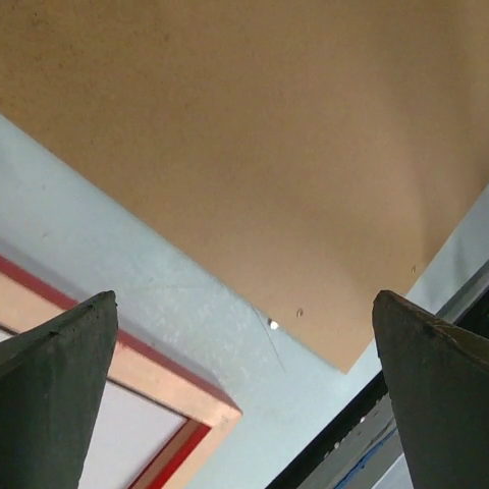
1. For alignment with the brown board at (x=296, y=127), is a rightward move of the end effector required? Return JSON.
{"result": true}
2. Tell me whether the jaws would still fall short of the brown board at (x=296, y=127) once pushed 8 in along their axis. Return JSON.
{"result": false}
